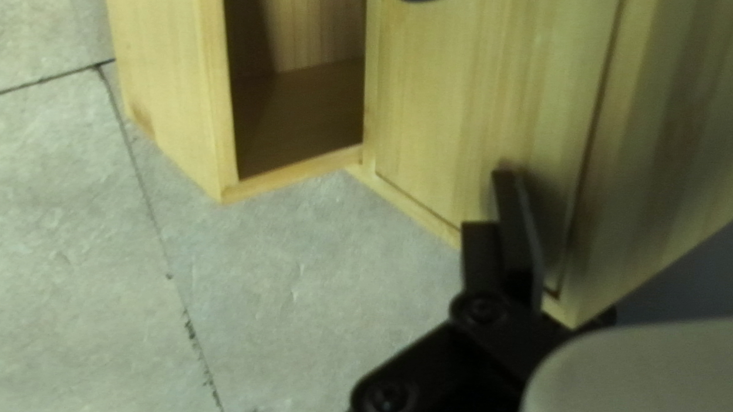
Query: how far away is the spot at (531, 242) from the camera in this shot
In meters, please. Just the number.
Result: 0.116
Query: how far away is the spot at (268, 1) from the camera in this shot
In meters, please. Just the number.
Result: 0.225
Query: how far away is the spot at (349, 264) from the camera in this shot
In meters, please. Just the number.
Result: 0.338
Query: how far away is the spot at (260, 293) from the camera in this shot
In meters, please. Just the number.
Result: 0.309
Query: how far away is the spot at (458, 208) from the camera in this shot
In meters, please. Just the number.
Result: 0.162
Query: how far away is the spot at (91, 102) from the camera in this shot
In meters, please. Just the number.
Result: 0.219
